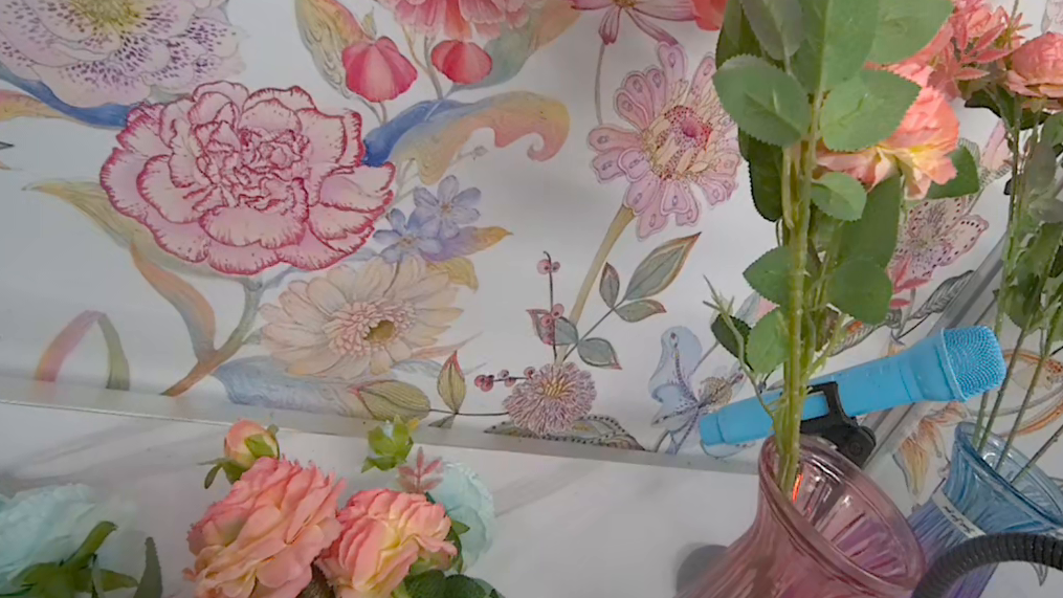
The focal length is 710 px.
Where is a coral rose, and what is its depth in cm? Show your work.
Position in the image: (263, 538)
Edge pixels: (226, 497), (309, 580)
Span in pixels = sqrt((309 - 226)^2 + (580 - 497)^2) = 117 px
Real span ≈ 5.1 cm
Depth = focal length * real span / span in pixels = 710 * 5.1 / 117 = 30.9 cm
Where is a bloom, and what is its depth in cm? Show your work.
Position in the image: (242, 176)
Edge pixels: (239, 275), (254, 91)
Span in pixels = sqrt((254 - 239)^2 + (275 - 91)^2) = 185 px
Real span ≈ 11.9 cm
Depth = focal length * real span / span in pixels = 710 * 11.9 / 185 = 45.7 cm
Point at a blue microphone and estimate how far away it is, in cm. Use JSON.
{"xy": [948, 368], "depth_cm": 47.9}
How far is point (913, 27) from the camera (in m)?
0.285
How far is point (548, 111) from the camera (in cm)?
50.6
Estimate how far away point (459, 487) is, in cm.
45.6
